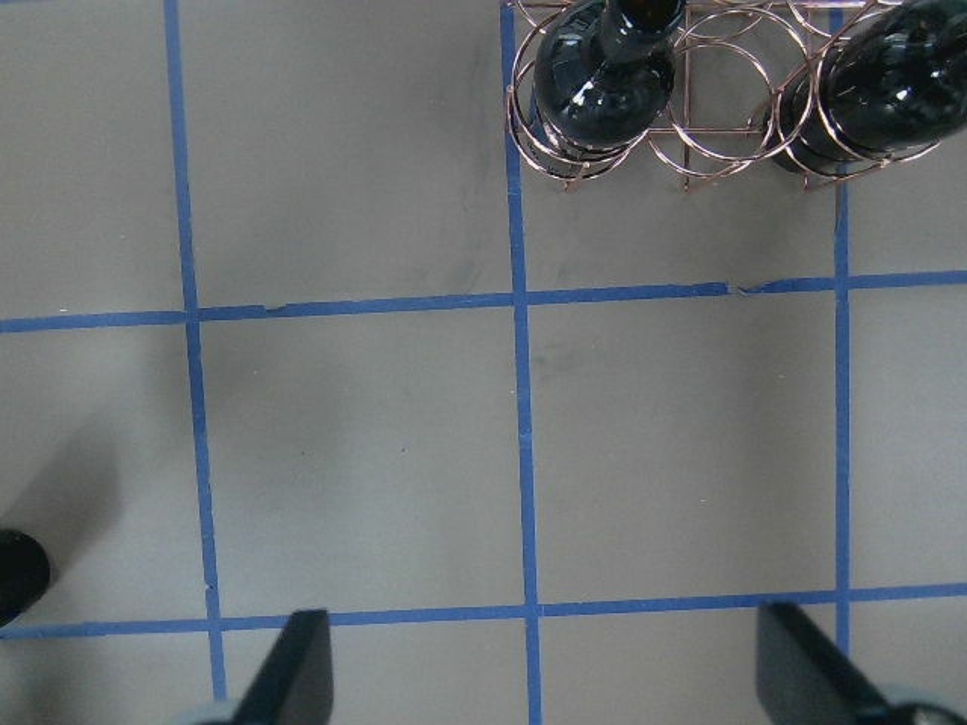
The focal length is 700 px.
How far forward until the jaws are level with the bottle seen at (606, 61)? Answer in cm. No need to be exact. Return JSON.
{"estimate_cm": 16}

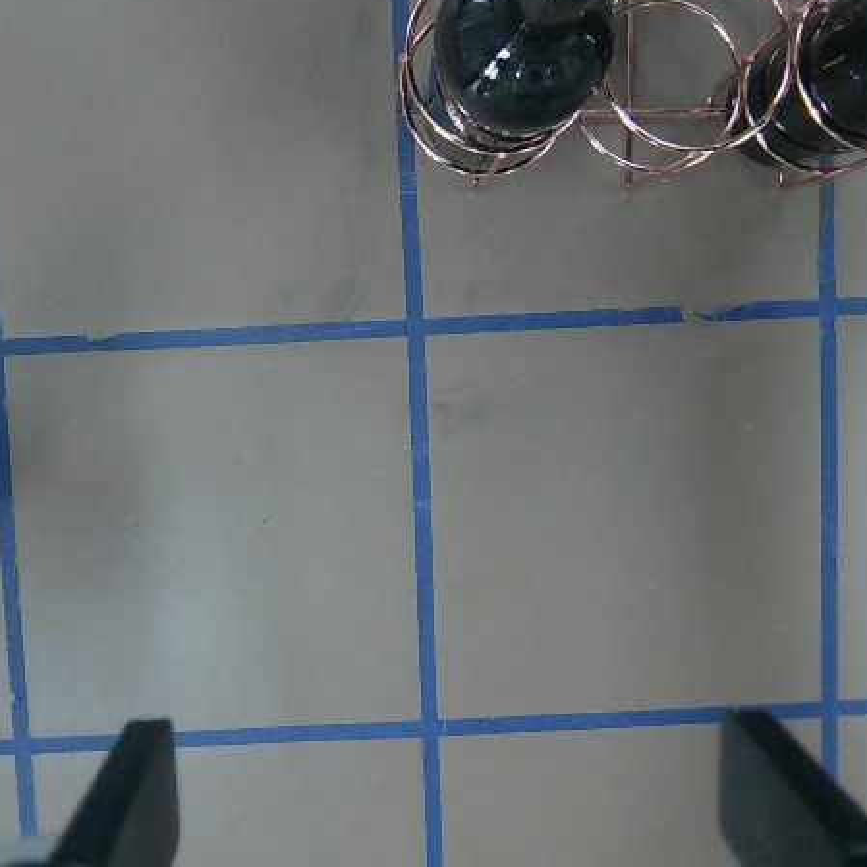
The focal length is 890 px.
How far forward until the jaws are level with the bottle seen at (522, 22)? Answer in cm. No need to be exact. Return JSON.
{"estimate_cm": 17}

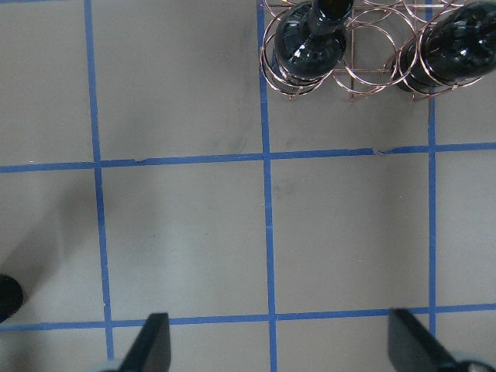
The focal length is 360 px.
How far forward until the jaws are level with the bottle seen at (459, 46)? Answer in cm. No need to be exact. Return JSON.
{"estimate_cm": 20}

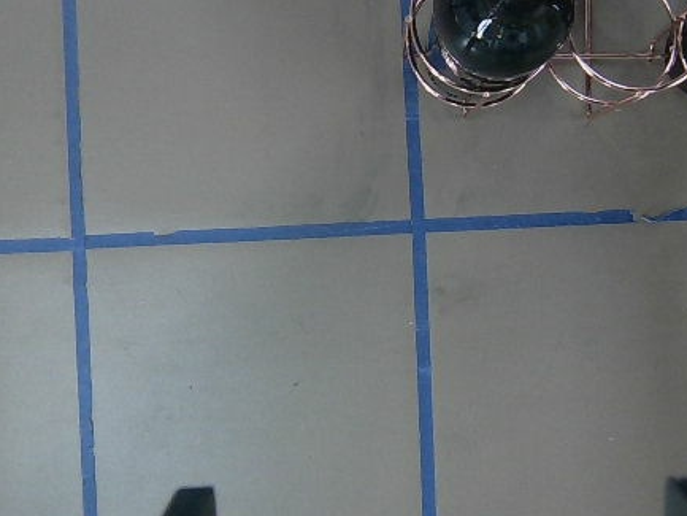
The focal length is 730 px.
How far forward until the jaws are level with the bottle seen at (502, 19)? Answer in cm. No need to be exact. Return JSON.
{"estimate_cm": 19}

